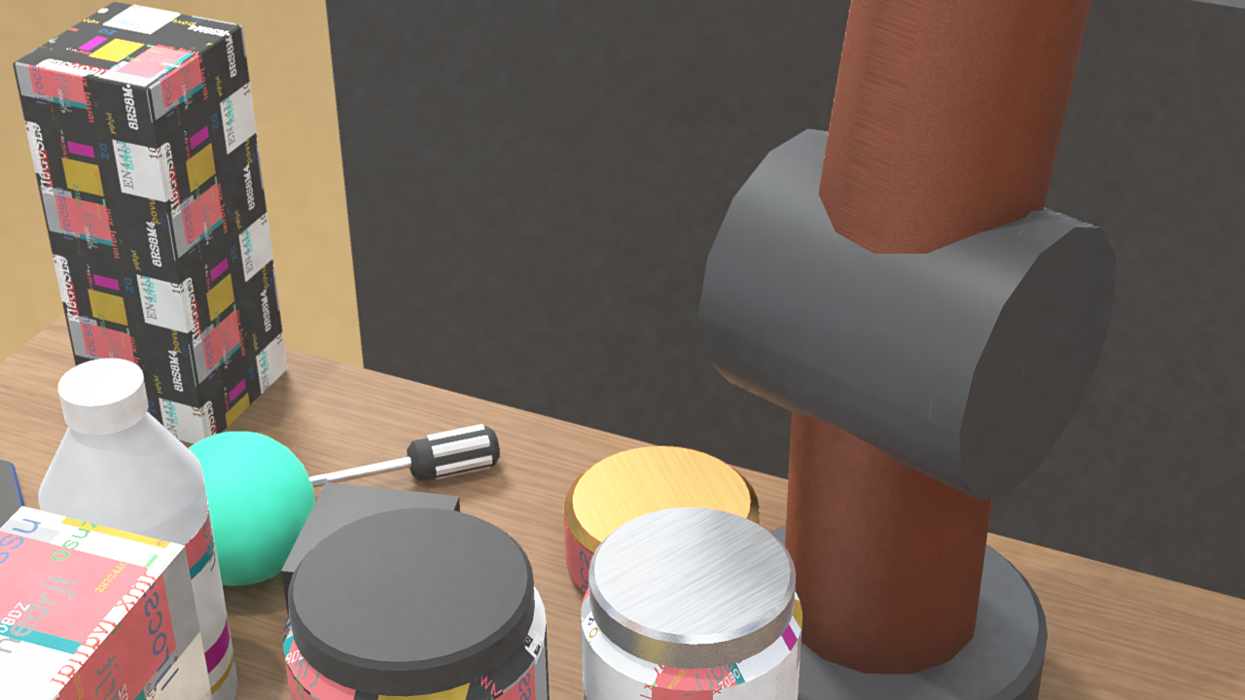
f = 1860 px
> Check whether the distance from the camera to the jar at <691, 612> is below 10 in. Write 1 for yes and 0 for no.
0
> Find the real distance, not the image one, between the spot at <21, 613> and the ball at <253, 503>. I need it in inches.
Around 8.6 in, point to point.
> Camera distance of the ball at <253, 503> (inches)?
About 30.6 in from the camera.
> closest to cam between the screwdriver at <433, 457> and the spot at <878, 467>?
The spot at <878, 467>, by the look of it.
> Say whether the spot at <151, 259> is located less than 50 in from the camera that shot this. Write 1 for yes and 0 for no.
1
